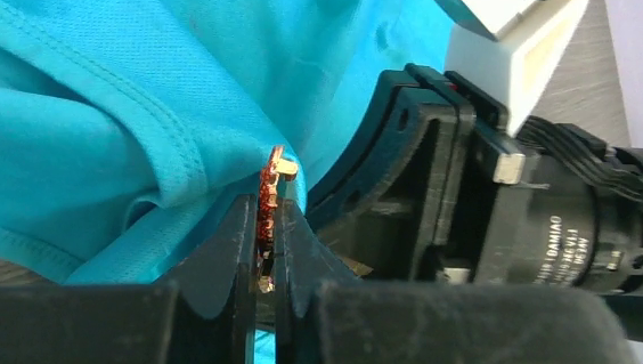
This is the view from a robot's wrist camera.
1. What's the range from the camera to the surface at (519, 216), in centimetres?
Approximately 15.6cm.
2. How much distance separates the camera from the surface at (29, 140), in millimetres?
135mm or so.
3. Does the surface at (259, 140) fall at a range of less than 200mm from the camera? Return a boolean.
true
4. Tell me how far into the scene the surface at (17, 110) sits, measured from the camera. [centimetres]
Estimated at 13.0cm.
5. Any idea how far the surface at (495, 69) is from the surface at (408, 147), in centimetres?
About 3.8cm, straight-line.
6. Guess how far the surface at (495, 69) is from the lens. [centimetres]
It's roughly 16.0cm from the lens.
